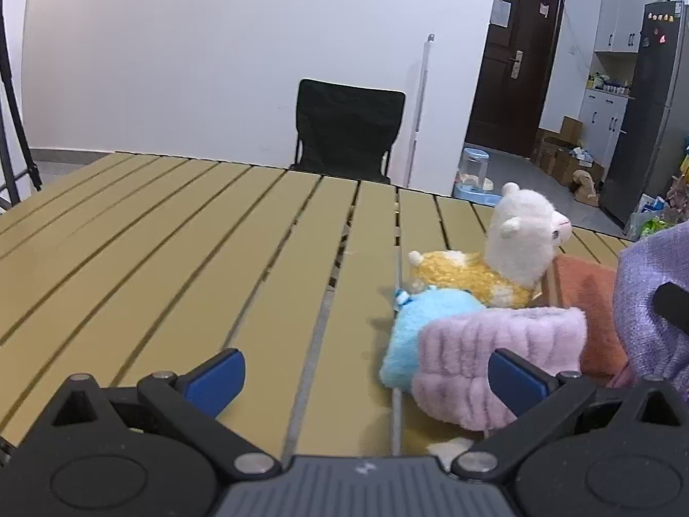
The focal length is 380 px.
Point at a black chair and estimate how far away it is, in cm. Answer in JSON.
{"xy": [347, 131], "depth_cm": 121.0}
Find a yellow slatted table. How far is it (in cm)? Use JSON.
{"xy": [165, 244], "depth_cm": 34.1}
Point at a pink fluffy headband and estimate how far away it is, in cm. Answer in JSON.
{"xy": [459, 362], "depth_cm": 17.6}
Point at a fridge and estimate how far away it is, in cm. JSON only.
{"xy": [667, 111], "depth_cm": 183.3}
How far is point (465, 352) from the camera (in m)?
0.173
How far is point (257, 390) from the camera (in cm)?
21.6
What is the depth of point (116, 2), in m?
1.352
